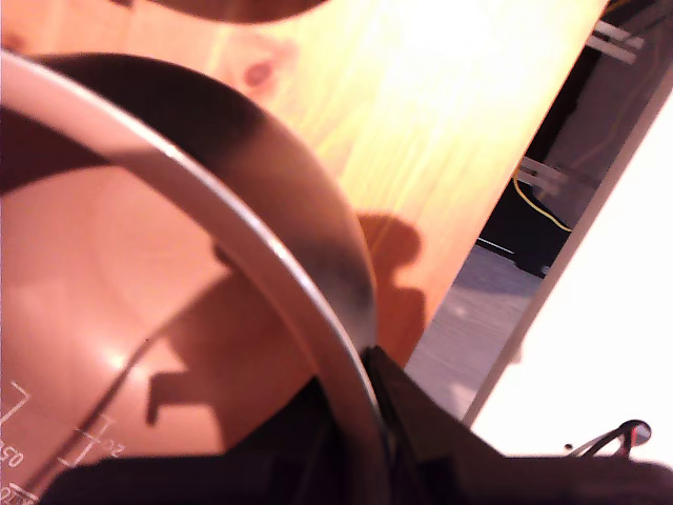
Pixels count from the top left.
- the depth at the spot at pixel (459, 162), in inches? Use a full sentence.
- The z-distance from the camera to the spot at pixel (459, 162) is 10.6 inches.
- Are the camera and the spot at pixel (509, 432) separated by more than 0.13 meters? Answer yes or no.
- yes
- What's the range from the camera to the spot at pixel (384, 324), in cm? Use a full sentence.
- The spot at pixel (384, 324) lies at roughly 29.9 centimeters from the camera.
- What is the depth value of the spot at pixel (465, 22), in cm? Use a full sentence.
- The estimated depth of the spot at pixel (465, 22) from the camera is 25.2 centimeters.
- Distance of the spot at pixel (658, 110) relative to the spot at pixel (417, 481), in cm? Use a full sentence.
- Between the spot at pixel (417, 481) and the spot at pixel (658, 110), the distance is 25.2 centimeters.
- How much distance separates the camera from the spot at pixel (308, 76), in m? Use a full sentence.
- Measured from the camera, the spot at pixel (308, 76) is 0.267 meters away.
